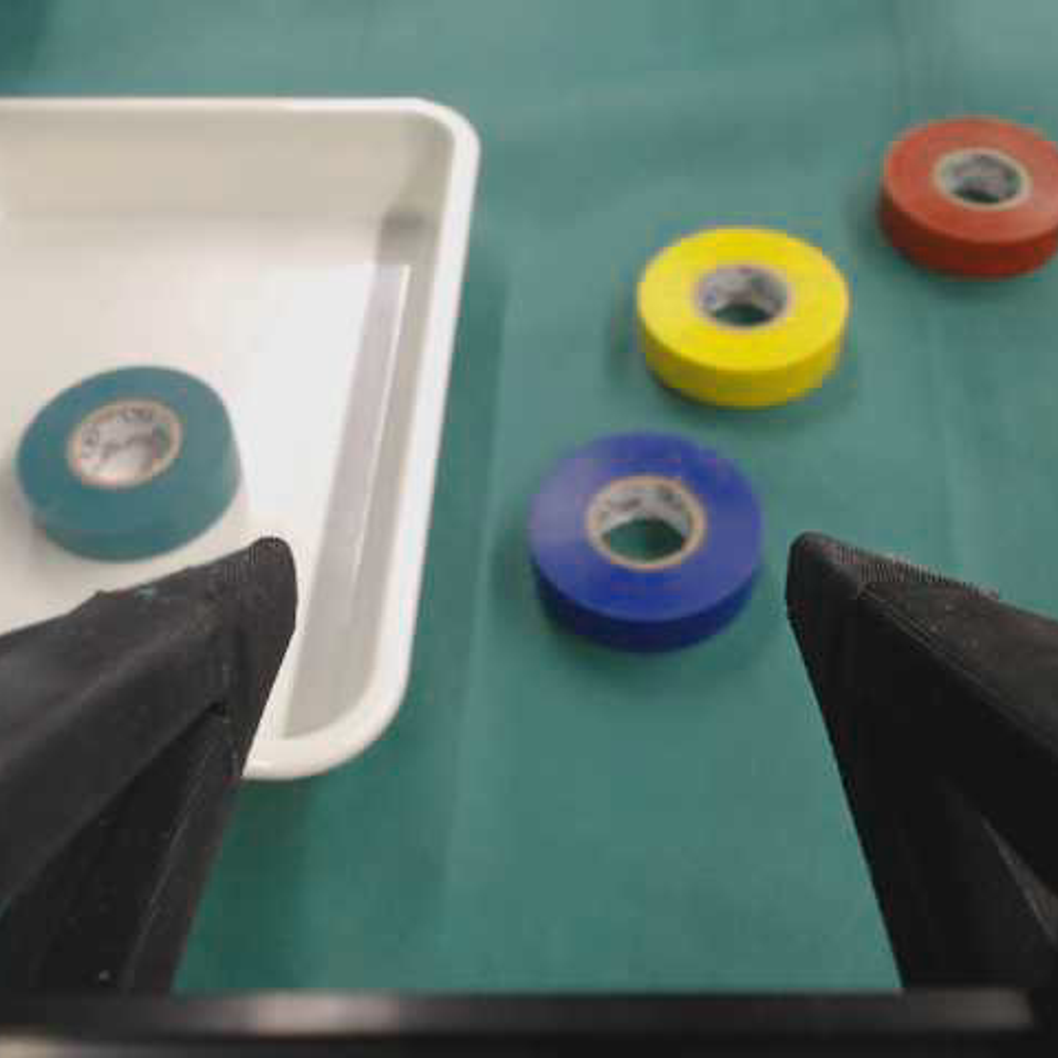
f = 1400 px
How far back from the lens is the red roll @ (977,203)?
roughly 0.546 metres

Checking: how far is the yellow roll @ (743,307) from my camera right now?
roughly 0.525 metres

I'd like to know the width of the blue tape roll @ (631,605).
roughly 0.072 metres

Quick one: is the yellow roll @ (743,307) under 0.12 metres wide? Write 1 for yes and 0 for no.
1

